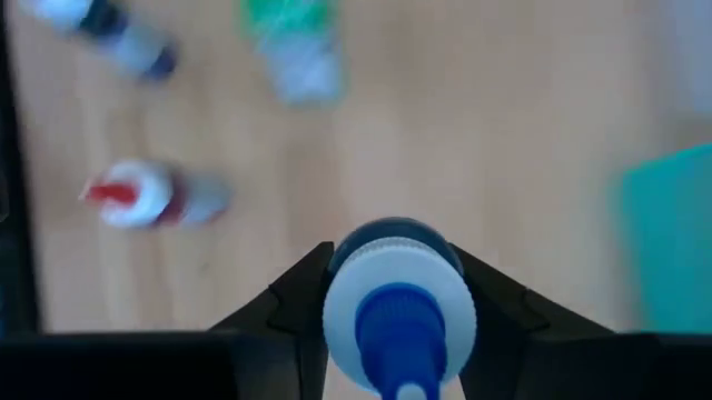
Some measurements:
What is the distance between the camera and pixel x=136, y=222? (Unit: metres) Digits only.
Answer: 0.173
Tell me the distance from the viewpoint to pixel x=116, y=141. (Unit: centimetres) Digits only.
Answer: 26.7
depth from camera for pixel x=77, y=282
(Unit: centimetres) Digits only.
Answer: 26.5
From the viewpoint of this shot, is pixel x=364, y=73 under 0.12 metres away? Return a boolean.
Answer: false
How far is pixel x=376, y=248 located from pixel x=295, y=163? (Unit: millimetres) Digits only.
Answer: 208
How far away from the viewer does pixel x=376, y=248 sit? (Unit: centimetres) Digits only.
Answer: 6.6
